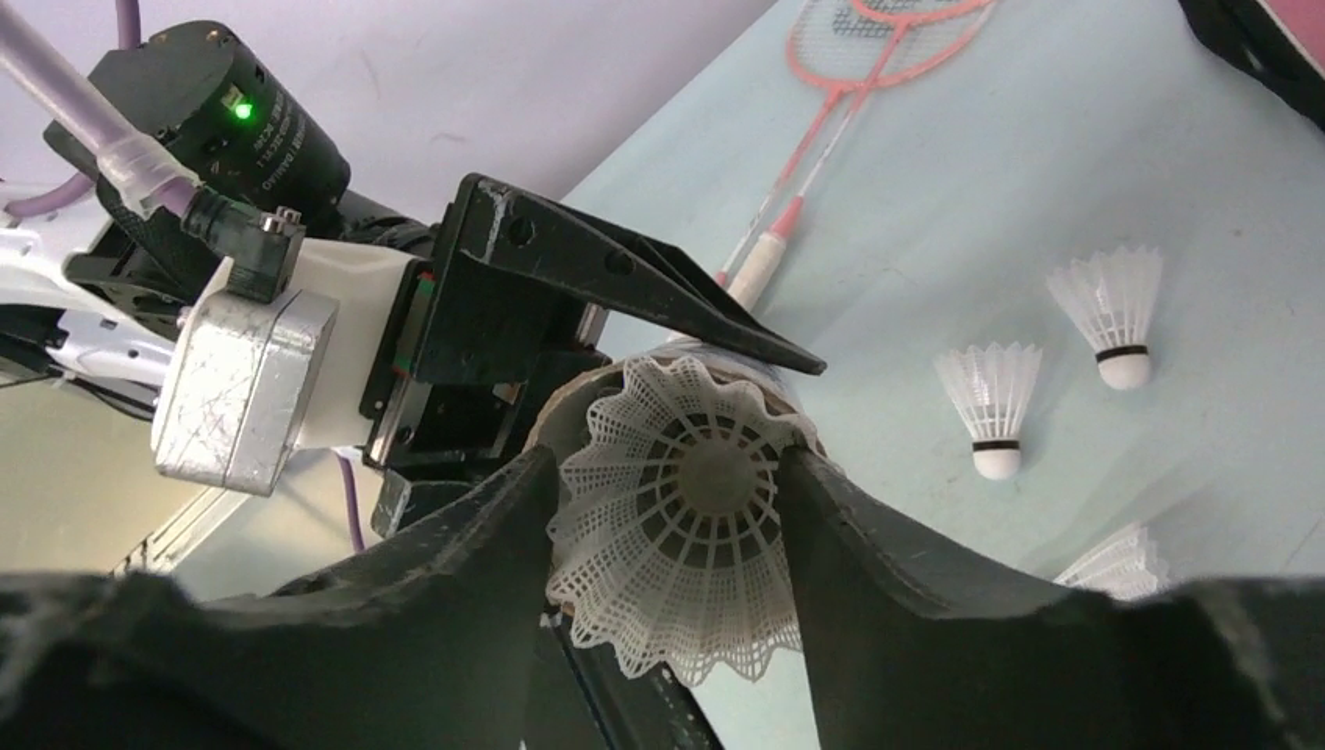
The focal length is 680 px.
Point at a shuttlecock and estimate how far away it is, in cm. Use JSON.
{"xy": [1107, 288], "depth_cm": 39.3}
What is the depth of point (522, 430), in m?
0.235
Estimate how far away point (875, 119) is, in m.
0.596
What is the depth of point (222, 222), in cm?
14.1
